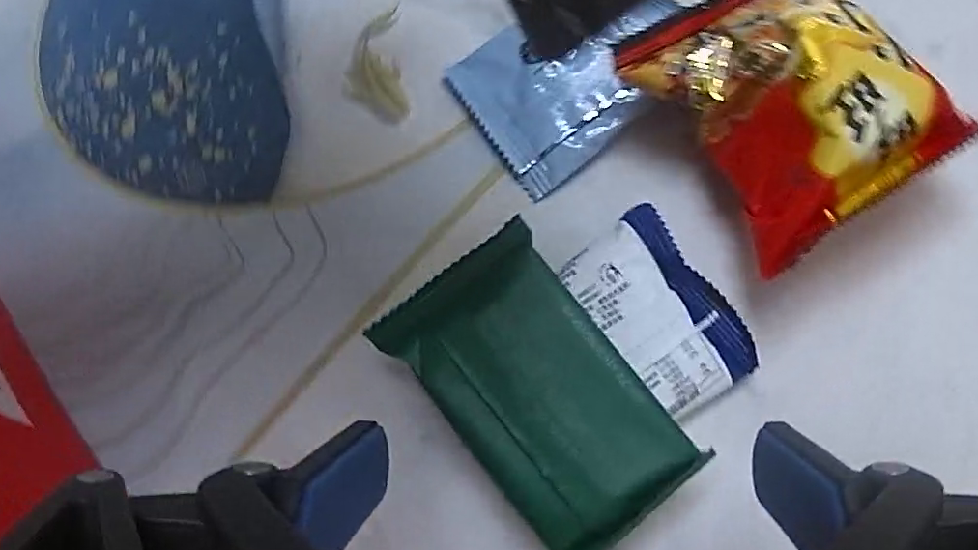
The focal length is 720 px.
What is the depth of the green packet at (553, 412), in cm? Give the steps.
Physical span ≈ 8.5 cm
Edges: (441, 273), (640, 521)
Apparent span = √((640 − 441)² + (521 − 273)²) = 318 px
Depth = focal length × physical span ÷ apparent span = 720 × 8.5 ÷ 318 = 19.2 cm
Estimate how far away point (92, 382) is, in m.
0.20
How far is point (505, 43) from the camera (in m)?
0.25
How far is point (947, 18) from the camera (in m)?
0.30
